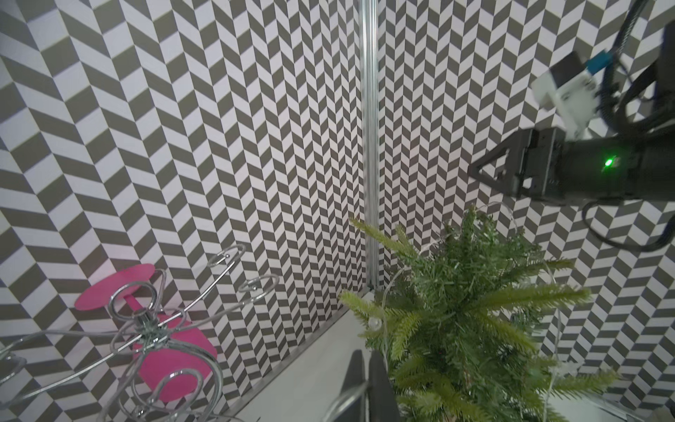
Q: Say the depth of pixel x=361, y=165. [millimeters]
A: 657
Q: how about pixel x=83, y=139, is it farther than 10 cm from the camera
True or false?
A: true
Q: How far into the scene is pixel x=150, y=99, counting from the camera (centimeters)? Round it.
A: 30
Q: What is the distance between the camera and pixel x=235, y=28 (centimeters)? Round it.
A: 35
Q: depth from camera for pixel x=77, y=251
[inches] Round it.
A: 11
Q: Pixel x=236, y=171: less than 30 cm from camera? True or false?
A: false
